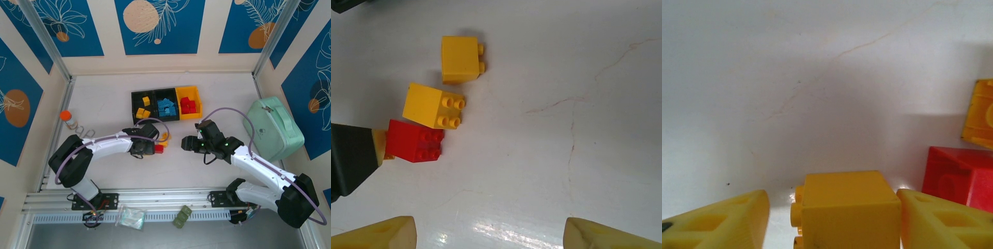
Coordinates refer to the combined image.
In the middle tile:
Should you shift left or right to be lined up with the red brick at (415,142)? Tell me briefly.
Answer:
The red brick at (415,142)? left.
How much farther forward along the tool axis is the red brick at (415,142) than the fingertips? A rough figure will do. Tell me briefly.
Answer:
12 centimetres more.
